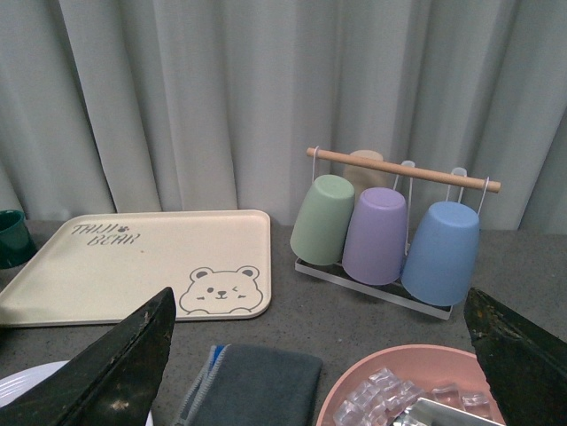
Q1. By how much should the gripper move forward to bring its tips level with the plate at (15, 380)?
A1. 14.6 centimeters along the approach axis.

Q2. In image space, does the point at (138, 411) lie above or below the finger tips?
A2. The point at (138, 411) appears below the finger tips in the camera image.

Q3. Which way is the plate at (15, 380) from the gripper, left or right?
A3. The answer is left.

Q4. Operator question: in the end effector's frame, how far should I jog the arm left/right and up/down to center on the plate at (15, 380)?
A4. It's 27.9 centimeters to the left and 24.9 centimeters down in the gripper's frame.

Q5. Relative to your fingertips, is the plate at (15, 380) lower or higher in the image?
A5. In the image, the plate at (15, 380) appears lower than the fingertips.

